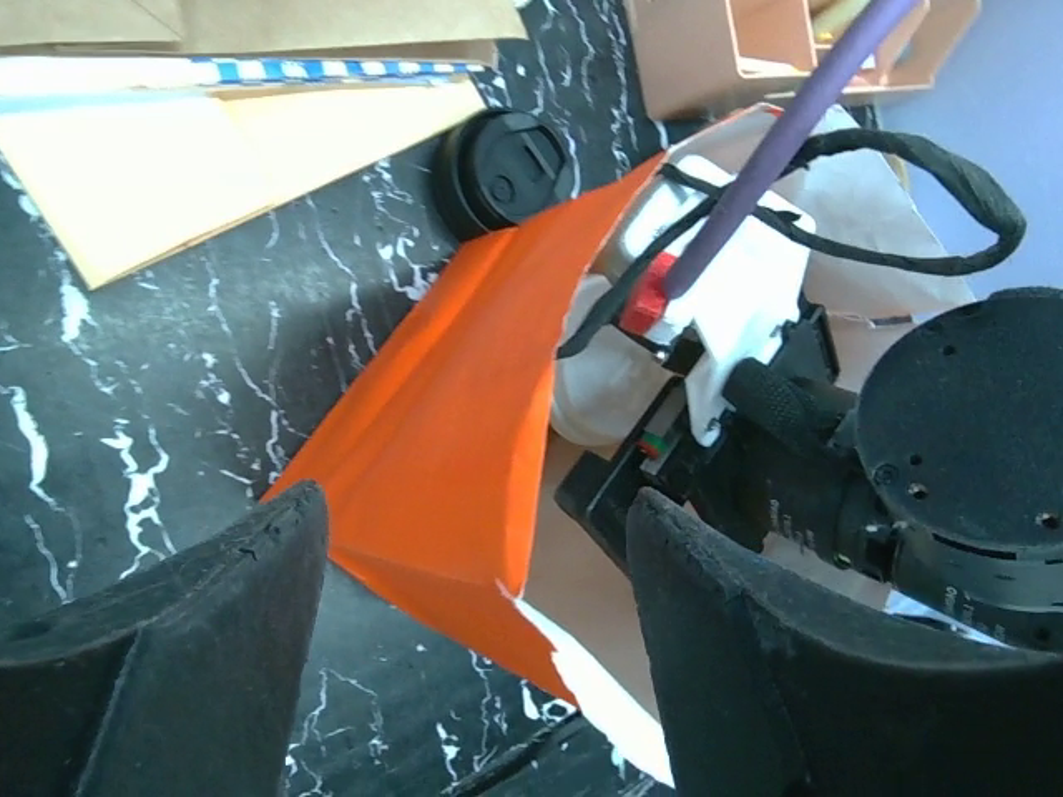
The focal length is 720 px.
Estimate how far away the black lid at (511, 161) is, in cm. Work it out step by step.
Real span ~ 9.1 cm
Edge pixels: (436, 201), (558, 137)
Span in pixels = sqrt((558 - 436)**2 + (201 - 137)**2) = 138 px
Depth = focal length * real span / span in pixels = 720 * 9.1 / 138 = 47.5 cm
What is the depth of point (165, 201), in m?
0.374
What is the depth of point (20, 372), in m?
0.348
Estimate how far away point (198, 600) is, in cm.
8.3
